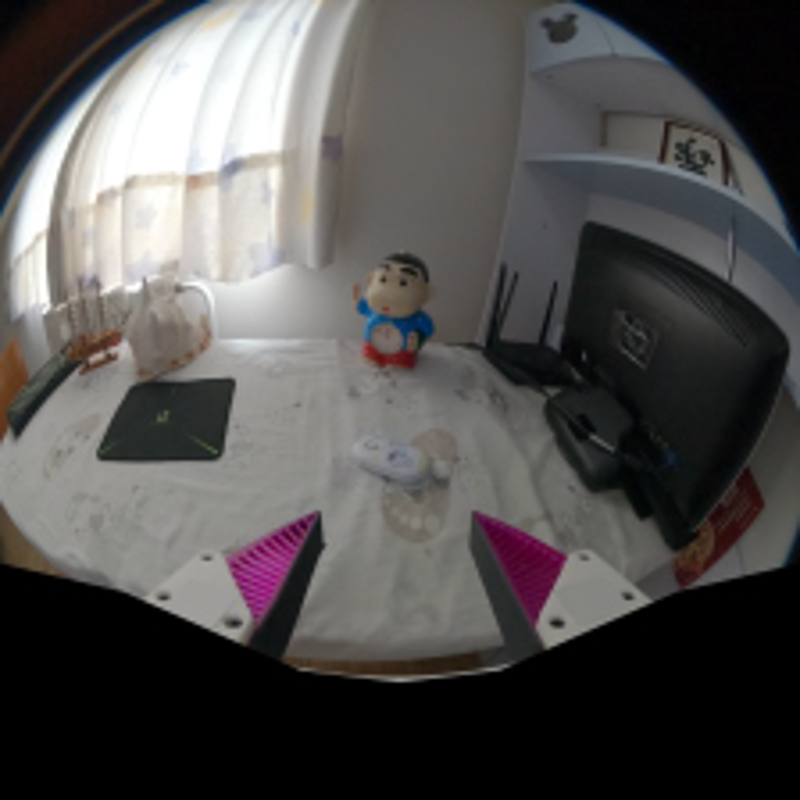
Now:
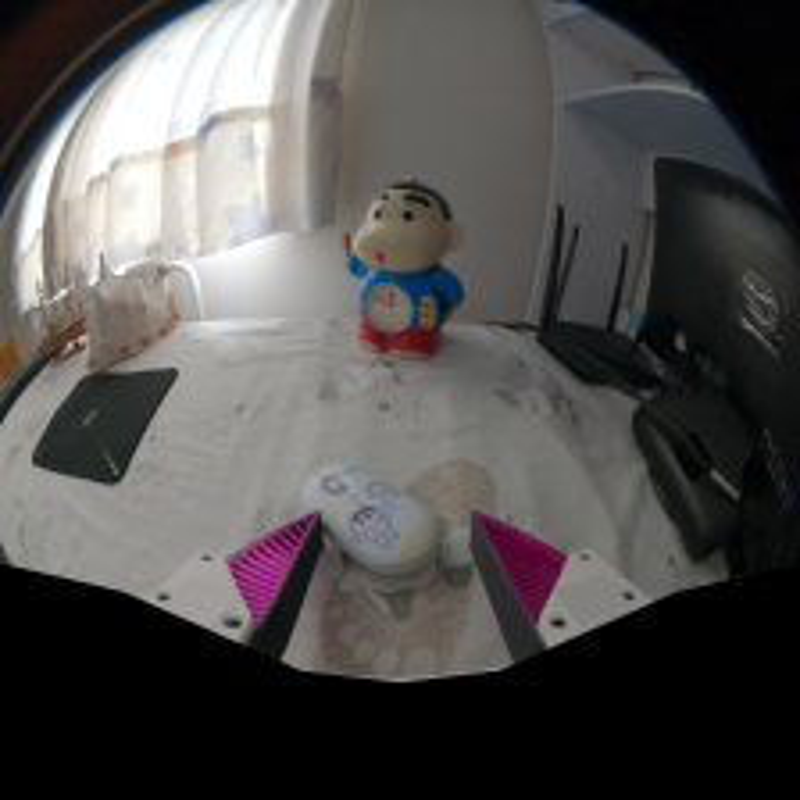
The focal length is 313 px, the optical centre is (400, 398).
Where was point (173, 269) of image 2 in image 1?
[190, 289]
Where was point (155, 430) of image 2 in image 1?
[237, 421]
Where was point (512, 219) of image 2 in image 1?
[469, 258]
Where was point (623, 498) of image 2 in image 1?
[534, 451]
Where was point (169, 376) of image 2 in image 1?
[229, 383]
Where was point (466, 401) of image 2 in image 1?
[436, 397]
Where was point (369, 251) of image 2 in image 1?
[377, 304]
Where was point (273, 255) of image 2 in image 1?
[280, 284]
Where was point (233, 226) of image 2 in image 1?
[254, 261]
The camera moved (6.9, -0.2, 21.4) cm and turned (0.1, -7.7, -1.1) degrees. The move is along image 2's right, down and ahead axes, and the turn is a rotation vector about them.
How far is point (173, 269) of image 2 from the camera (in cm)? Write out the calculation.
In image 1: (190, 289)
Lens distortion: too large to triangulate
Estimated depth ≈ 58.8 cm
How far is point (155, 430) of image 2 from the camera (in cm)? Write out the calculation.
In image 1: (237, 421)
Lens distortion: too large to triangulate
Estimated depth ≈ 25.6 cm
